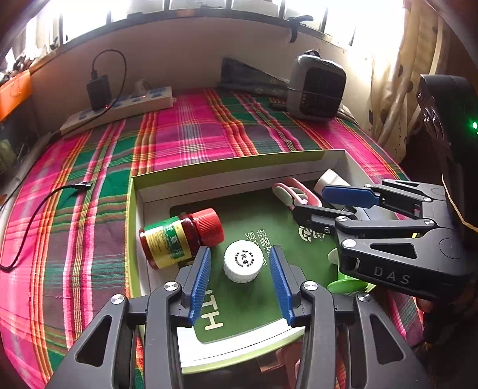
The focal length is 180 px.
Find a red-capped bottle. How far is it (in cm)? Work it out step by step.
Position in the image: (171, 241)
Edges: (174, 216), (190, 258)
Apparent span = √((190 - 174)² + (258 - 216)²) = 45 px
Real span ≈ 3.0 cm
Depth = focal length · real span / apparent span = 180 · 3.0 / 45 = 12.0 cm
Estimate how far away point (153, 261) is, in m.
0.107
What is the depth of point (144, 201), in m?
0.158
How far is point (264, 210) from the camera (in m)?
0.172
